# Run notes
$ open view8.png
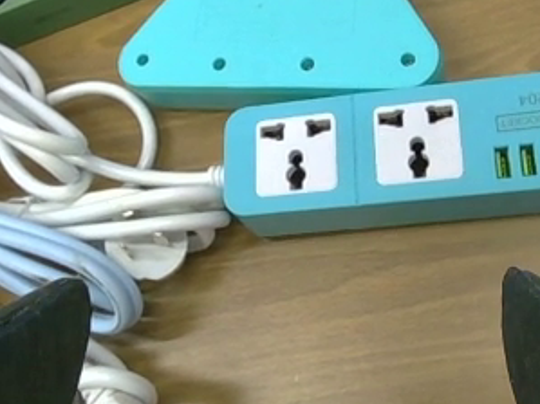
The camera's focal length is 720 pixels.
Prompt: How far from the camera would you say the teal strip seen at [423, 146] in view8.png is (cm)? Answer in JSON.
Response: {"answer_cm": 28.4}

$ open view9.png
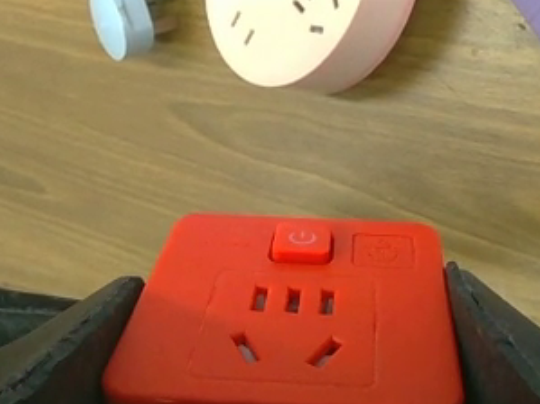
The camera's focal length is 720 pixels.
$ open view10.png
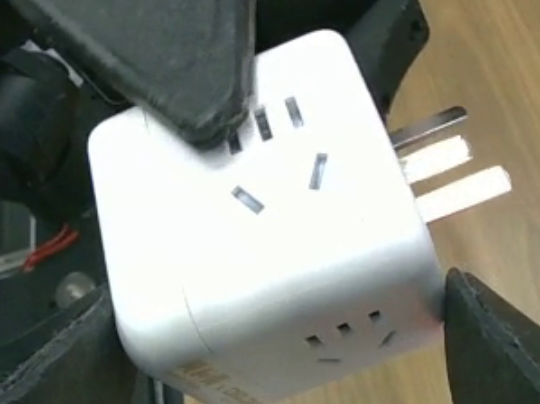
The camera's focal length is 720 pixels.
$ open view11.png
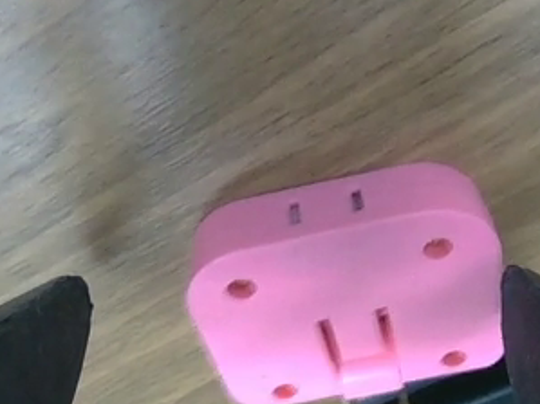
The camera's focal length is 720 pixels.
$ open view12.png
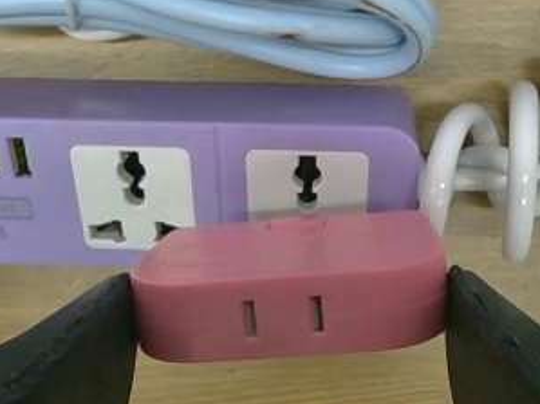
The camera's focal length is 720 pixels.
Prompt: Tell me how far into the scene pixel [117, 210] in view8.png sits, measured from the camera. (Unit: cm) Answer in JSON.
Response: {"answer_cm": 29.9}

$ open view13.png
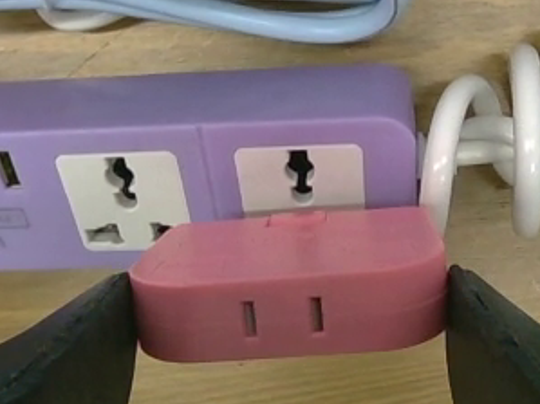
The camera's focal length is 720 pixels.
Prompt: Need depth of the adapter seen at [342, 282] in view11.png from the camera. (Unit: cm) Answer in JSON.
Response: {"answer_cm": 14.2}

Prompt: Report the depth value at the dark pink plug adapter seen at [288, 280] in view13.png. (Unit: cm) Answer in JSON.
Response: {"answer_cm": 13.5}

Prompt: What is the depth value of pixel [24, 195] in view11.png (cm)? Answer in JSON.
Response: {"answer_cm": 14.9}

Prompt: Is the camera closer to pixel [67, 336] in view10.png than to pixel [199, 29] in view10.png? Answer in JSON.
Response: {"answer": true}

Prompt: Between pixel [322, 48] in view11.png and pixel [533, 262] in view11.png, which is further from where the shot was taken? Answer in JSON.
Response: {"answer": "pixel [533, 262] in view11.png"}

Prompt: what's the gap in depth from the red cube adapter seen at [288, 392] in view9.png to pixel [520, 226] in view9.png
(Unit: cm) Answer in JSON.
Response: {"answer_cm": 17.4}

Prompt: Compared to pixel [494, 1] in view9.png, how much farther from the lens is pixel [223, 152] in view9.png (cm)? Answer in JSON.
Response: {"answer_cm": 7.8}

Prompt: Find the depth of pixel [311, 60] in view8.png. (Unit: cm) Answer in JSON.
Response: {"answer_cm": 31.7}

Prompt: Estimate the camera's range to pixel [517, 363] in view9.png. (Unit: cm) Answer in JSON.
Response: {"answer_cm": 9.2}

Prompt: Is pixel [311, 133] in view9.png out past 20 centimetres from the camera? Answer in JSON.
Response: {"answer": true}

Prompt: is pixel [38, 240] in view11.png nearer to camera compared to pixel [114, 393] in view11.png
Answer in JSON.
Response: {"answer": true}

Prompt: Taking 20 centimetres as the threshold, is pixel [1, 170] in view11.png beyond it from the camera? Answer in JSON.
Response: {"answer": false}

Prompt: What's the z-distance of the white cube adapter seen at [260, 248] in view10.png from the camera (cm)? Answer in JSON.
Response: {"answer_cm": 12.4}

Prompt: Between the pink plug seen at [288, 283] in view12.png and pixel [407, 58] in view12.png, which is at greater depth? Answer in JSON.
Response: {"answer": "pixel [407, 58] in view12.png"}

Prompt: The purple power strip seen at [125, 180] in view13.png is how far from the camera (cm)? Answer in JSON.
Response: {"answer_cm": 20.2}

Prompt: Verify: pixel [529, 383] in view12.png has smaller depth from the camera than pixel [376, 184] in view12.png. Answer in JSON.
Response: {"answer": true}

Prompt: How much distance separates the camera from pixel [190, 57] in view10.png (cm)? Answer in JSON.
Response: {"answer_cm": 13.7}

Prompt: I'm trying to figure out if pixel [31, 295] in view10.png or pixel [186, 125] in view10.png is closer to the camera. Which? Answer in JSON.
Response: {"answer": "pixel [186, 125] in view10.png"}

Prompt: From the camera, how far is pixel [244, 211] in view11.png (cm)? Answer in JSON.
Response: {"answer_cm": 14.6}

